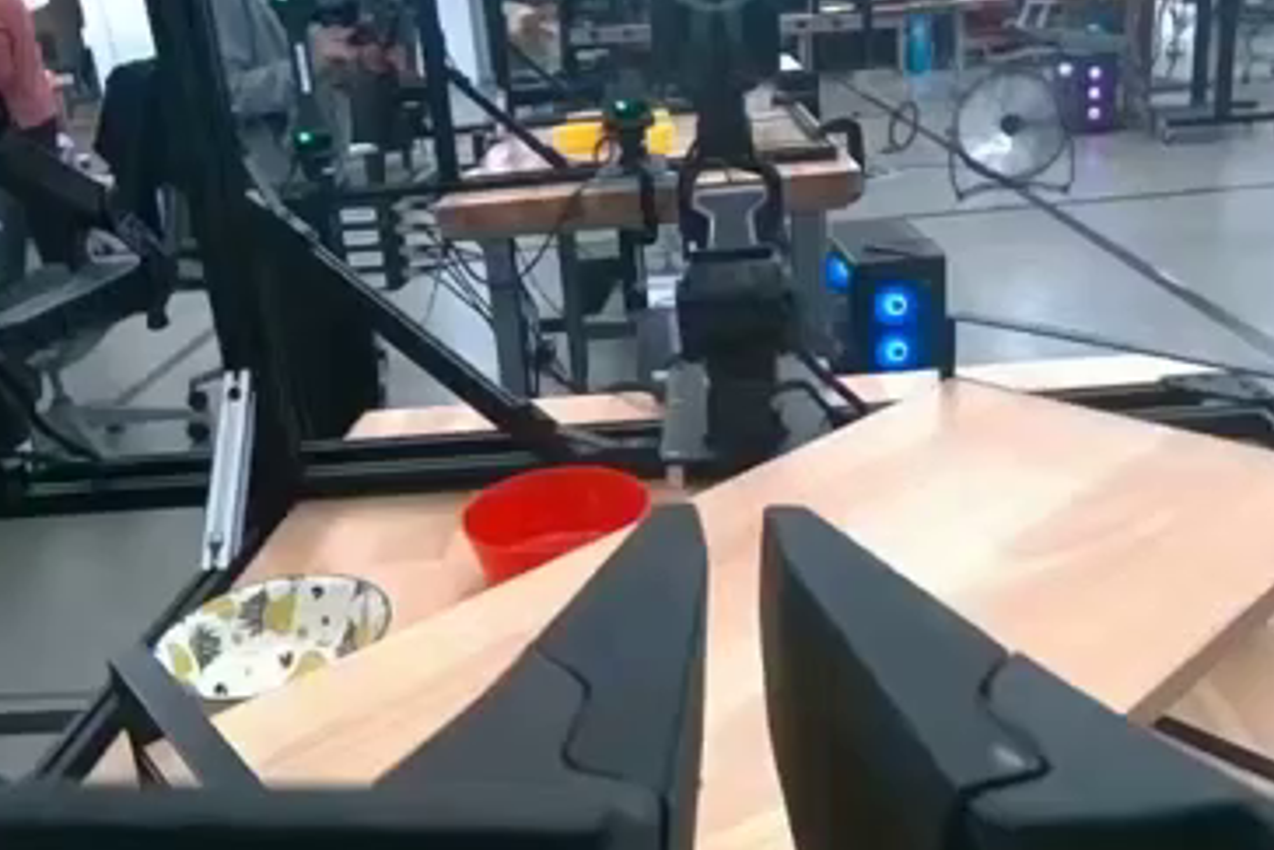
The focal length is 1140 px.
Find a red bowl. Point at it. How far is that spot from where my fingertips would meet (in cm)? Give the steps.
Where the fingertips would meet: at (735, 586), depth ≈ 10.9 cm
Red bowl: at (547, 512), depth ≈ 75.4 cm
Forward = object depth - fingertip depth = 75.4 - 10.9 = 64.5 cm
Right of the fingertips ≈ -6.1 cm
Down from the fingertips ≈ 6.1 cm
Straight-line distance = √(forward² + right² + down²) = √(64.5² + (-6.1)² + 6.1²) = 65.1 cm
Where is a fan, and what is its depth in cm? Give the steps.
Position in the image: (1009, 127)
Edge pixels: (992, 67), (1016, 183)
Apparent size = √((1016 - 992)² + (183 - 67)²) = 118 px
Real size ≈ 44.2 cm
Distance from the camera = focal length × real size / apparent size = 1140 × 44.2 / 118 = 427.0 cm
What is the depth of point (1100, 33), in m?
4.211
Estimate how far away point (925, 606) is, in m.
0.083
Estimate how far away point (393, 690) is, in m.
0.342
